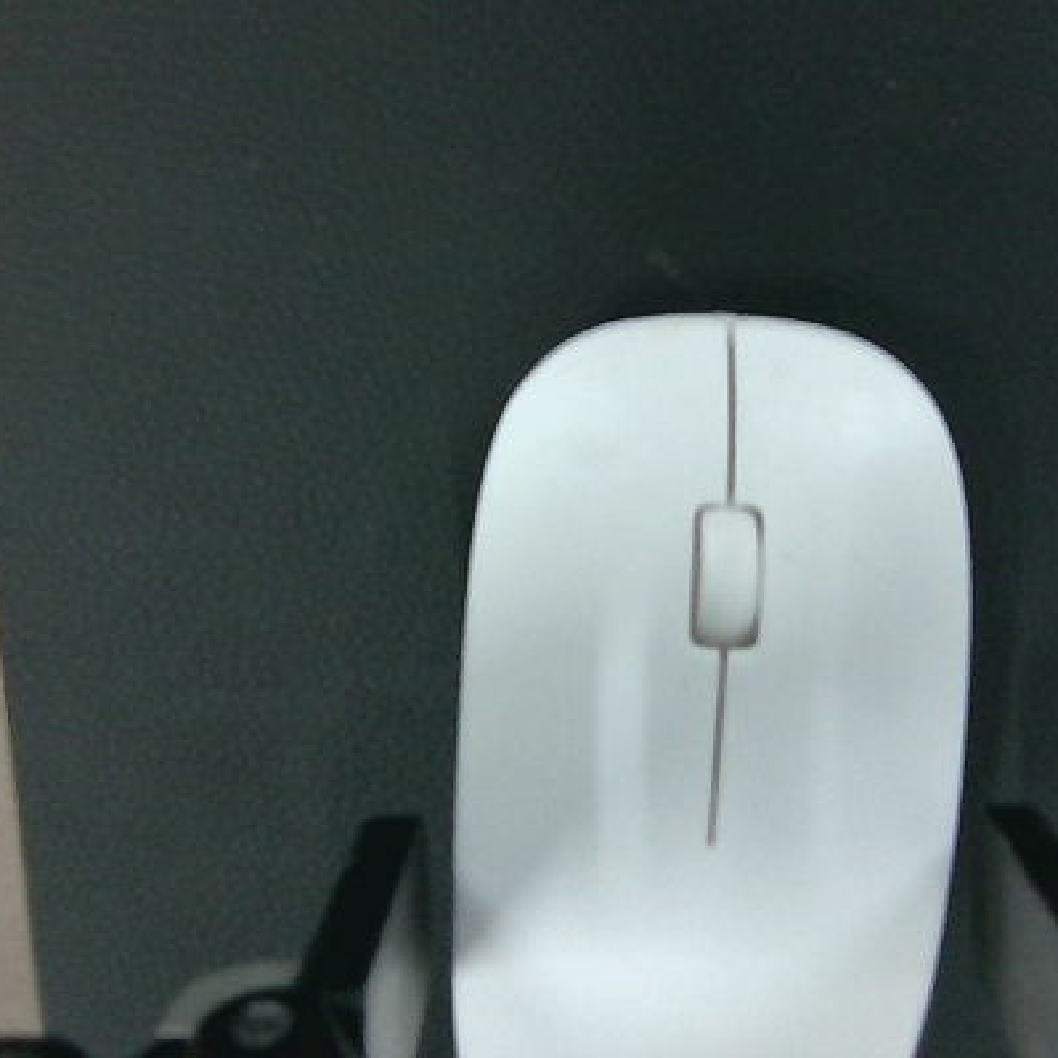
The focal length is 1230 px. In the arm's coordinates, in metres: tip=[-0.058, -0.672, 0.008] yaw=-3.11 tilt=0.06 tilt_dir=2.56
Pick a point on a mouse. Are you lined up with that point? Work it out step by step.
Mouse: at (714, 680)
Where the gripper would land: (695, 865)
Gap right in the picture ~ 0.000 m
Gap up in the picture ~ 0.032 m
Picture right, in the arm's axes = (cos(yaw), sin(yaw)) = (cos(-3.11), sin(-3.11)) = (-1.000, -0.032)
Picture up, in the arm's axes = (-sin(yaw), cos(yaw)) = (0.032, -1.000)
Move = gap right * picture right + gap up * picture up = 0.000 * (-1.000, -0.032) + 0.032 * (0.032, -1.000) = (0.001, -0.032) m
New position = tip + move = (-0.058, -0.672) + (0.001, -0.032) = (-0.057, -0.704) m
Length of the move = sqrt(0.001**2 + (-0.032)**2) = 0.032 m
Lined up (within 0.02 m)? 0.032 >= 0.02, so no
